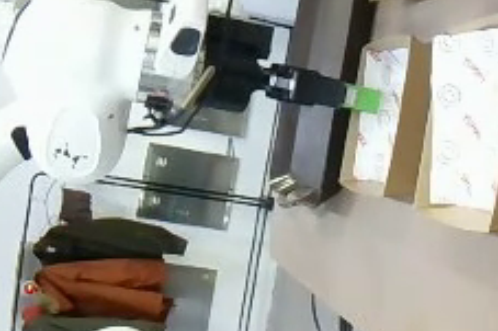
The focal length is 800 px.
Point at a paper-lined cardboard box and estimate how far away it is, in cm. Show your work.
Location: (395, 66)
Opposite edges: (376, 194), (403, 38)
Size in the image = √((403 - 376)² + (194 - 38)²) = 158 px
True size ≈ 14.7 cm
Distance from the camera = focal length × true size / size in the image = 800 × 14.7 / 158 = 74.4 cm
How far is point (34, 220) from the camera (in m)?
3.87
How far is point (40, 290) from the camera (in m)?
3.71
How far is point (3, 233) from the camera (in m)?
3.83
